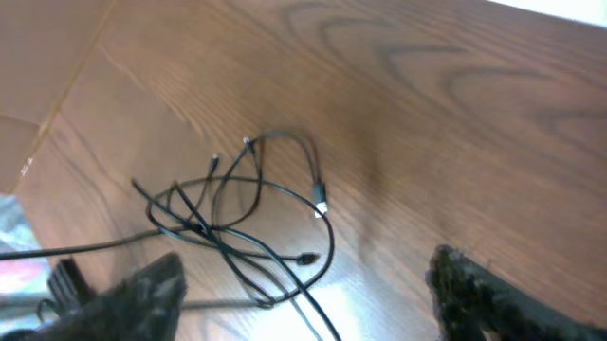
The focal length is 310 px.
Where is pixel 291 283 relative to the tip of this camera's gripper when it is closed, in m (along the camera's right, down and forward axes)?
(-0.012, 0.118, 0.315)

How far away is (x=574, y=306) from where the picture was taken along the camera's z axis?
0.281m

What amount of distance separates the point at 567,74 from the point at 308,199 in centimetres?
32.0

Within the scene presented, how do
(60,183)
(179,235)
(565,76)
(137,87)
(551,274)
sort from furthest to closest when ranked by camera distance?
(60,183)
(137,87)
(179,235)
(565,76)
(551,274)

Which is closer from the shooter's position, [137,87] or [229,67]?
[229,67]

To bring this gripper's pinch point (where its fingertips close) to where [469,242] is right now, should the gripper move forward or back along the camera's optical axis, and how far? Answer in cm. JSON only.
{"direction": "forward", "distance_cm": 23.4}

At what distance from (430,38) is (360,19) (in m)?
0.105

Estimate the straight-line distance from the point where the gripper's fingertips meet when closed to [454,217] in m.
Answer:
0.299

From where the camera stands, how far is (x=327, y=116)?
43.5 cm

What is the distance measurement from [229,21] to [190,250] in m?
0.414

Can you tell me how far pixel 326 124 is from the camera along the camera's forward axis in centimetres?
43.3

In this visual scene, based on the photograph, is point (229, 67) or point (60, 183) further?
point (60, 183)

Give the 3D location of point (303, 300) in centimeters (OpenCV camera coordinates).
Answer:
(0.5, 17.1, 39.8)

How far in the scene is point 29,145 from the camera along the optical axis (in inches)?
31.54

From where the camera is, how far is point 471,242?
12.89 inches

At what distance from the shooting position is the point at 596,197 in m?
0.289

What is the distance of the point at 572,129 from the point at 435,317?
0.783 feet

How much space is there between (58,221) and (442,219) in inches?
31.41

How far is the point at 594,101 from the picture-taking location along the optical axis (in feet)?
0.996

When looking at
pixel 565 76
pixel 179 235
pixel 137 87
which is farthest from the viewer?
pixel 137 87

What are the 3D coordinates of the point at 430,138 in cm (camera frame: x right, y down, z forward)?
(15.5, -3.6, 36.7)

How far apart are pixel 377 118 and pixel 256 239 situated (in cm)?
23.8

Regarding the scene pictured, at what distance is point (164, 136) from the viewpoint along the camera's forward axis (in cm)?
58.3

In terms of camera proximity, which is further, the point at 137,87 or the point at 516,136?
the point at 137,87

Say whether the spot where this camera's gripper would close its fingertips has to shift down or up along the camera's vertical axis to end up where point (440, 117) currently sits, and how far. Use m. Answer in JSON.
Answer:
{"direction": "up", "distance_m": 0.096}

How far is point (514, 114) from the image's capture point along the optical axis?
1.090ft

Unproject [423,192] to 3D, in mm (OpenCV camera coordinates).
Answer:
(144, 28, 359)
